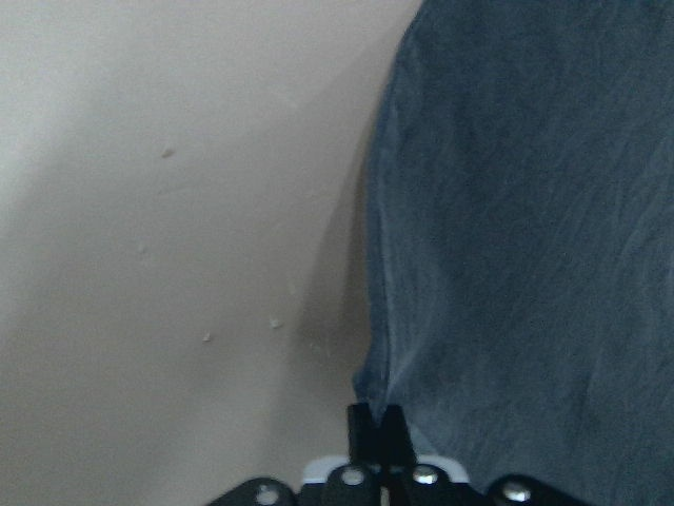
If I'm looking through this camera, how far away is the point at (x=466, y=246)? Tell me briefly.
Answer: 212 mm.
For the point at (x=241, y=316) and the point at (x=438, y=463), whose distance to the camera is larger? Tell me briefly.
Answer: The point at (x=241, y=316) is further away.
how far away is the point at (x=579, y=488) from the point at (x=438, y=463)
Tell me briefly.
Answer: roughly 142 mm
